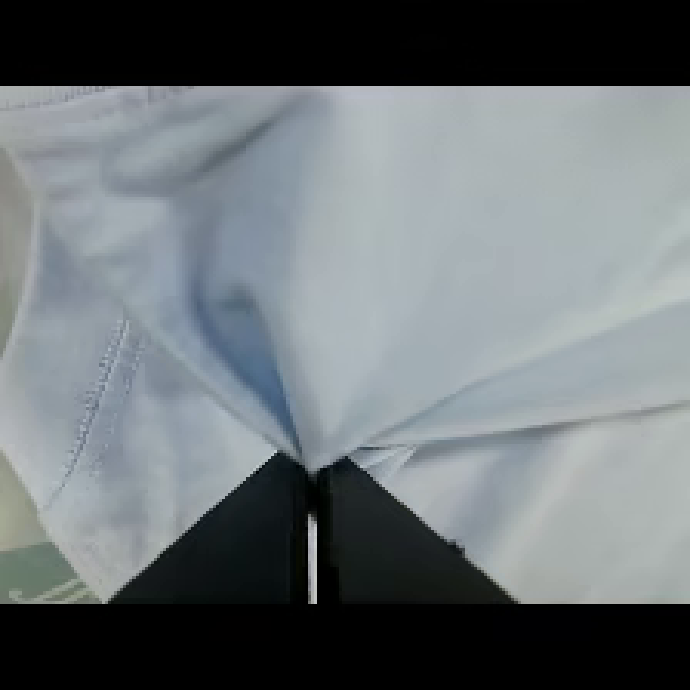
Input: How far off is the spot at pixel (688, 571) from whoever took this picture?
Output: Looking through the camera, the spot at pixel (688, 571) is about 30.6 cm away.
